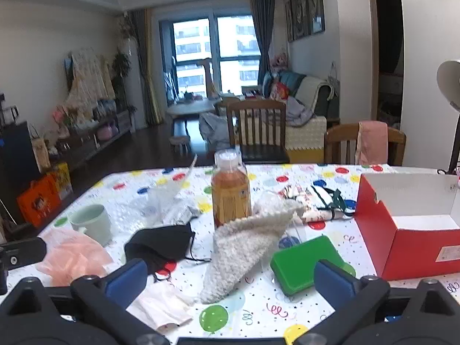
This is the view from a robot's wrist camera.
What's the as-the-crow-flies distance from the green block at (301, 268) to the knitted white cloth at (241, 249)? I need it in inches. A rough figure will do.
approximately 4 inches
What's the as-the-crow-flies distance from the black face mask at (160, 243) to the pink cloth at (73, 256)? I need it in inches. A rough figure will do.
approximately 7 inches
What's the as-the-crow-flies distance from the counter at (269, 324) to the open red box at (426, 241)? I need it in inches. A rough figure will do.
approximately 10 inches
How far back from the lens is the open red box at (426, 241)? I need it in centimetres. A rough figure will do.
approximately 34 centimetres
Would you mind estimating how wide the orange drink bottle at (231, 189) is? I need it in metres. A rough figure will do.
approximately 0.06 metres
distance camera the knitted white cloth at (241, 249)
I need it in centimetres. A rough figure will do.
approximately 43 centimetres
